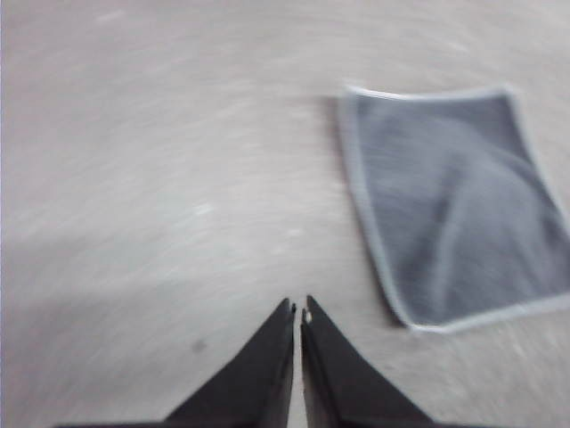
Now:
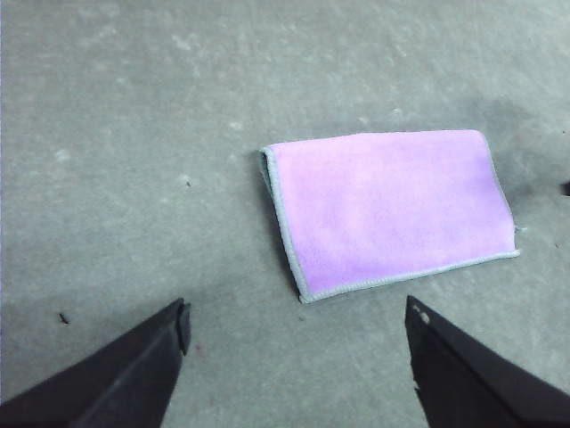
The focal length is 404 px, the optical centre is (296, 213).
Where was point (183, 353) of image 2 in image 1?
on the gripper
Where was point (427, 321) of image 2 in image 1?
on the gripper
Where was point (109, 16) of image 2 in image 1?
[238, 91]
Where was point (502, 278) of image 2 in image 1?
out of view
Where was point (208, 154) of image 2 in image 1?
[314, 211]
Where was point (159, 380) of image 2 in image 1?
on the gripper
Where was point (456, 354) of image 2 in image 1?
on the gripper
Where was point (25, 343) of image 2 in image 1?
[172, 364]
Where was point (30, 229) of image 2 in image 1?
[178, 269]
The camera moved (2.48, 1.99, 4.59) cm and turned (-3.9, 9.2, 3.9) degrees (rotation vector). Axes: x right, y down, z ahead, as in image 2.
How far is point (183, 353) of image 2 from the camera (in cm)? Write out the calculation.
In image 1: it moves with the camera, so can't triangulate
Depth: about 11.9 cm
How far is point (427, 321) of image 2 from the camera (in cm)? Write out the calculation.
In image 1: it moves with the camera, so can't triangulate
Depth: about 10.9 cm
